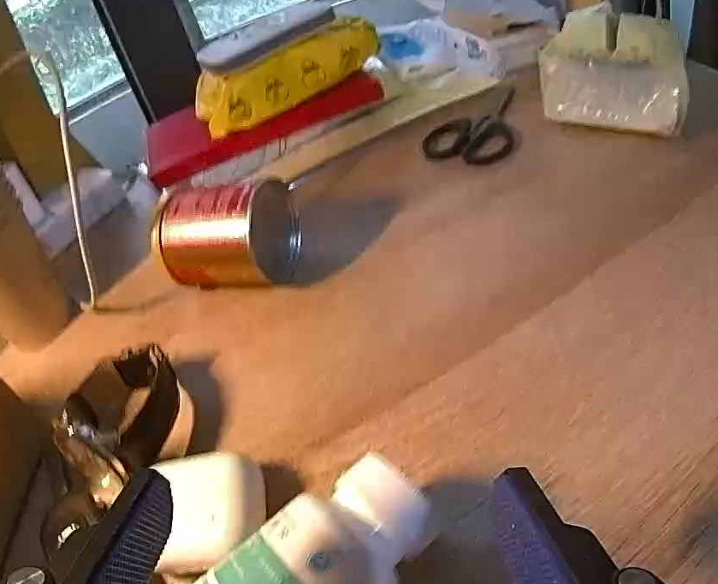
### Quick one: depth of the white earbud case at pixel <210, 508>?
Approx. 6.5 in

### Judging from the image, how far is the tissue pack at pixel <612, 73> from the table at pixel <637, 372>?
Approx. 7.8 in

### I need to know which is nearer the camera, the point at <8, 564> or the tissue pack at pixel <612, 73>.
The point at <8, 564>

### Which has the larger depth value, the point at <282, 236> or the table at pixel <637, 372>?
The point at <282, 236>

### Could you estimate how far the copper-coloured can at pixel <226, 235> is from the camera?
Approx. 9.7 in

### Does the point at <649, 244> lie beyond 20 in of the camera? Write 1 for yes and 0 for no.
0

